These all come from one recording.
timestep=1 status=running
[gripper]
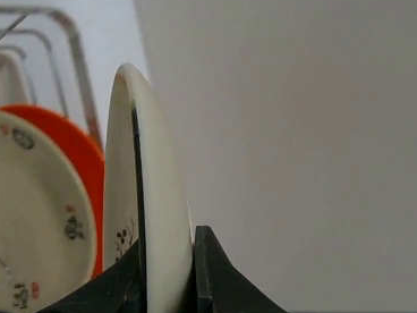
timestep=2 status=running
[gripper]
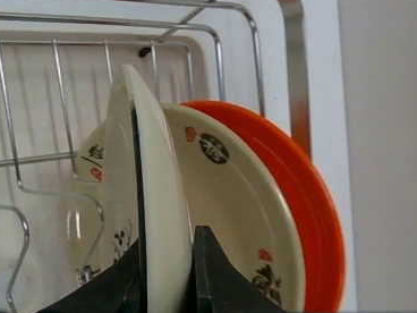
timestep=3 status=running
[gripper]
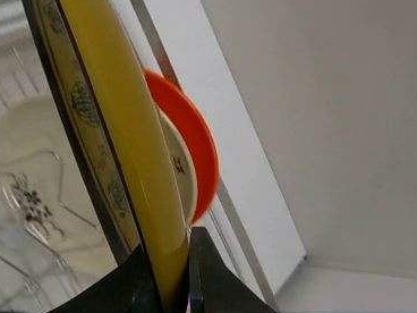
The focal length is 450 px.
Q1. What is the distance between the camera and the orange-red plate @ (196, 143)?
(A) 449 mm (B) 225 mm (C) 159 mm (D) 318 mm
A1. D

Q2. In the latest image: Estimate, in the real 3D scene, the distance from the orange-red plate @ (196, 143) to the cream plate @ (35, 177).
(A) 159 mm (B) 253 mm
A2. A

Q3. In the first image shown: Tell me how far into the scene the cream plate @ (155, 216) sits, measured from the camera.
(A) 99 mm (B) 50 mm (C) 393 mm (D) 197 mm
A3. A

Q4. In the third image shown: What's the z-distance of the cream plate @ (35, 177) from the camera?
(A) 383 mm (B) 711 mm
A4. A

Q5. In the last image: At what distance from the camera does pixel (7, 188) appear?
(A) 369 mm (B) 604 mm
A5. A

